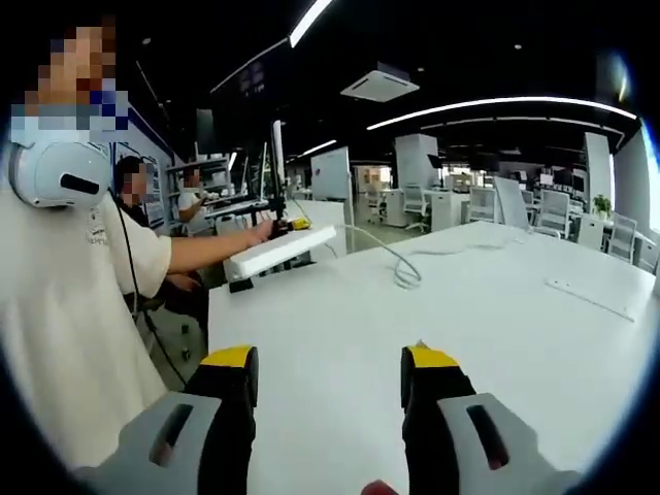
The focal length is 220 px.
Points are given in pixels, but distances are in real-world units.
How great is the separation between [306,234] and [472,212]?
3.270m

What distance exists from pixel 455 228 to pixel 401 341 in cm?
70.5

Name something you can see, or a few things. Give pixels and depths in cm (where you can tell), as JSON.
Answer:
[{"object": "table", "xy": [495, 340], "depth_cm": 19.7}, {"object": "thin white bar", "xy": [590, 297]}]

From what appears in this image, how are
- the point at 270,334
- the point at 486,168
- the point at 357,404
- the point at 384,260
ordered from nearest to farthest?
the point at 357,404 → the point at 270,334 → the point at 384,260 → the point at 486,168

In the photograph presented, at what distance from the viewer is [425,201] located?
3.478 m

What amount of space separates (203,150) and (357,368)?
1434mm

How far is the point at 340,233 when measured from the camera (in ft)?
7.057

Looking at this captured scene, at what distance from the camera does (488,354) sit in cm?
18.1

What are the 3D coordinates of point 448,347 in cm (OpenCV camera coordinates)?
(14.1, 11.4, 21.3)

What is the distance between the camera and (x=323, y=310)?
0.323m

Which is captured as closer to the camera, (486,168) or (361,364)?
(361,364)

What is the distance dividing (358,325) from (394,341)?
2.30 inches

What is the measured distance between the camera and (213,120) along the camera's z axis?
0.923m

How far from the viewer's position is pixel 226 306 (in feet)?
1.131

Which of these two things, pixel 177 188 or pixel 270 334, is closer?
pixel 270 334

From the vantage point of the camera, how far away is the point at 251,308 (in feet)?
1.110

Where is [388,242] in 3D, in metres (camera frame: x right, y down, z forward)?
(0.907, -0.127, 3.260)

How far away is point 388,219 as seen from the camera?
433.0cm
